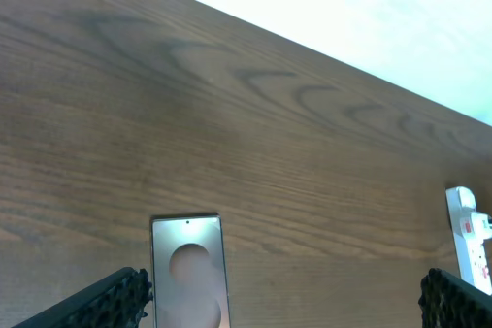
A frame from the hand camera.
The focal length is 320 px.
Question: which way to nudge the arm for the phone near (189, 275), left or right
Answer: left

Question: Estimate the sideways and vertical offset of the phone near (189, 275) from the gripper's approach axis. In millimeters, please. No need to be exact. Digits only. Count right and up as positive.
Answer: -103, -173

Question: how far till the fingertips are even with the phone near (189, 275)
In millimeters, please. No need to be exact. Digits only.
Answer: 185

